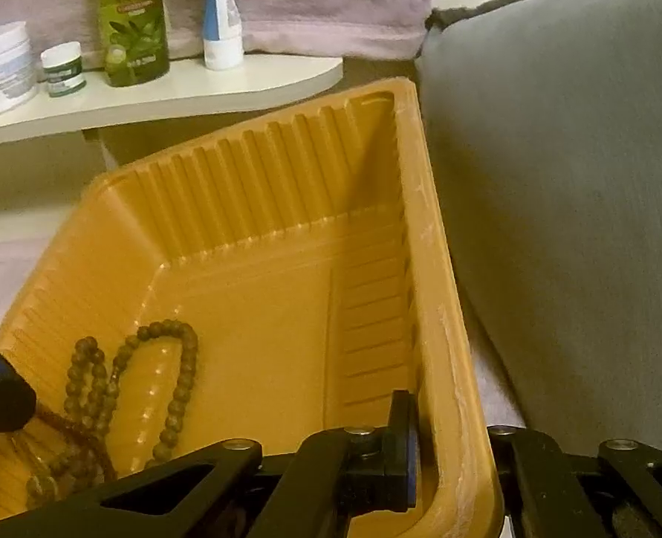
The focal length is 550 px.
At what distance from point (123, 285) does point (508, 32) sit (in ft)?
0.801

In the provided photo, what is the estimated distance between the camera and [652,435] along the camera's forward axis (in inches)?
6.65

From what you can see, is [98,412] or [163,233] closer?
[98,412]

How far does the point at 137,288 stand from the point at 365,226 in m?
0.132

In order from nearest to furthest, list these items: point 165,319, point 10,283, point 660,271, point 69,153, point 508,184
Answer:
point 660,271, point 508,184, point 165,319, point 10,283, point 69,153

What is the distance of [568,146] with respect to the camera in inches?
7.93

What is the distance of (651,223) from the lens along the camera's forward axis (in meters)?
0.169

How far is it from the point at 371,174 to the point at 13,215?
0.316m

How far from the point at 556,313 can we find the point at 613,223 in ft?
0.145

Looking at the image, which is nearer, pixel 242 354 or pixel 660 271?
pixel 660 271

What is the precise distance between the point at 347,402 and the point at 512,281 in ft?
0.305

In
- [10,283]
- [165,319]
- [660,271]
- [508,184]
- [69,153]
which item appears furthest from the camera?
[69,153]

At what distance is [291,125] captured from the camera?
0.293m

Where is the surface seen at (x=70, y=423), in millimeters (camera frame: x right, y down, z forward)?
(-110, 62, 210)

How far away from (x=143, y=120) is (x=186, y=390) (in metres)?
0.177

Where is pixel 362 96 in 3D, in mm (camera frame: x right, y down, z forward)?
(15, -91, 289)

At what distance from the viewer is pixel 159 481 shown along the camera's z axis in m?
0.078

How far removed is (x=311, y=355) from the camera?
0.706 ft

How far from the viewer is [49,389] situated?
0.747ft

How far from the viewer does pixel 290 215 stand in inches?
11.73

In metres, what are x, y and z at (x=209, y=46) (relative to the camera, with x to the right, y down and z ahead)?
(-0.084, -0.144, 0.344)

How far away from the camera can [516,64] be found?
23.8 centimetres

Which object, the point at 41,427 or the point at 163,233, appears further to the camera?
the point at 163,233
